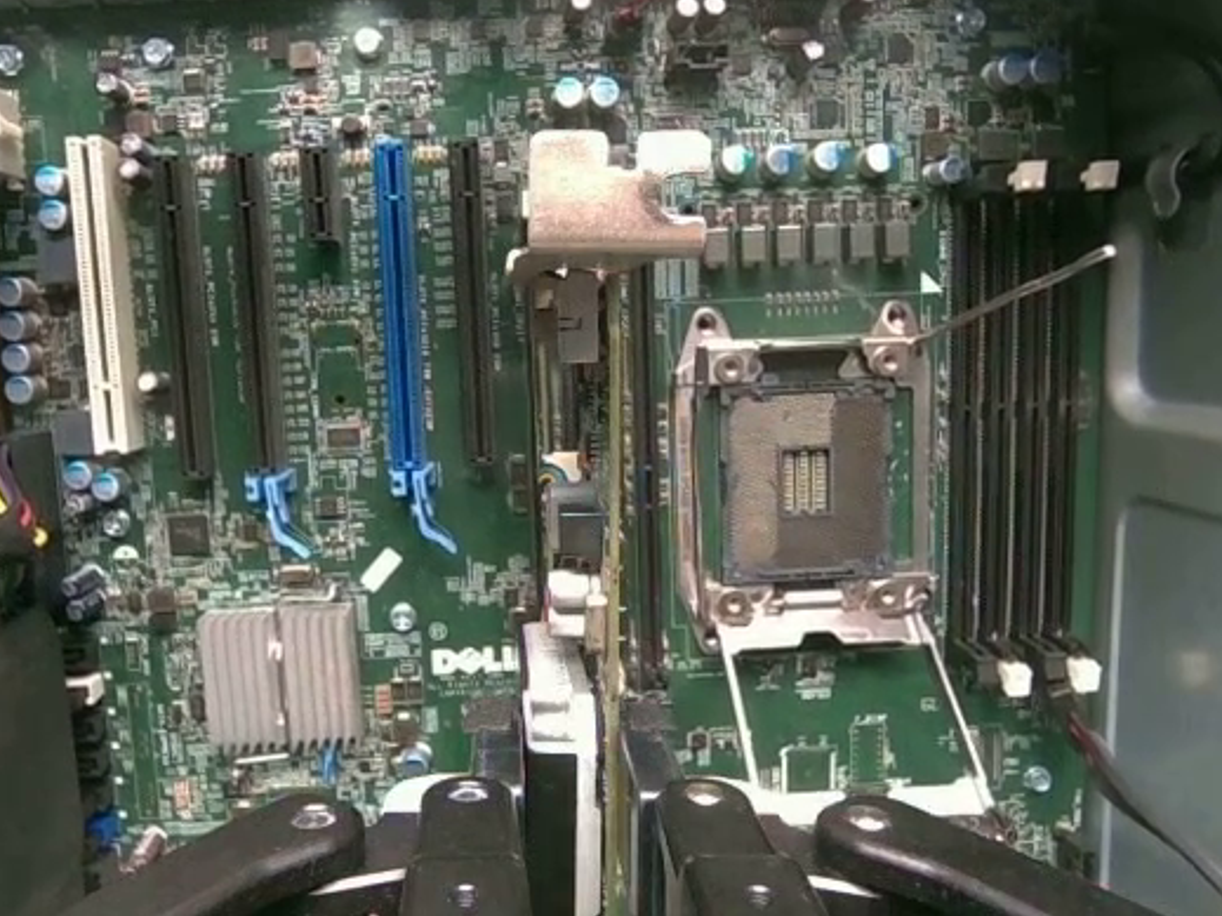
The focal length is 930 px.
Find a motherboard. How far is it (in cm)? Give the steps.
Position in the image: (370, 432)
Opposite edges: (6, 364), (1094, 378)
Span in the image = √((1094 − 6)² + (378 − 364)²) = 1088 px
Physical span ≈ 31.6 cm
Depth = focal length × physical span ÷ span in the image = 930 × 31.6 ÷ 1088 = 27.0 cm
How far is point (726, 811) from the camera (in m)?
0.108
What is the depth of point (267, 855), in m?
0.093
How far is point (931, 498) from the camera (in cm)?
27.6
